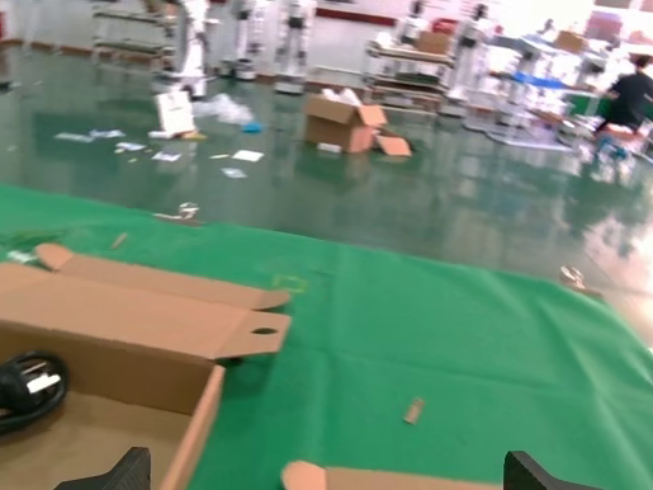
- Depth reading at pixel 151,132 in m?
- About 3.96 meters.
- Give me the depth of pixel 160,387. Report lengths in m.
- I'd say 0.38 meters.
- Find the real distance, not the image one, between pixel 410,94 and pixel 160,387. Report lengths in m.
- I'd say 5.90 meters.
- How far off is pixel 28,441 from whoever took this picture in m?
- It's roughly 0.34 meters from the lens.
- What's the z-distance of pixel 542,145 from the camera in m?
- Pixel 542,145 sits about 5.35 meters away.
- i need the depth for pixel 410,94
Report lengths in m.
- It's about 5.87 meters away.
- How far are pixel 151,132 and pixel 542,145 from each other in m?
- I get 3.94 meters.
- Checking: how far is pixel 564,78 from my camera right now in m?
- 5.21 meters.
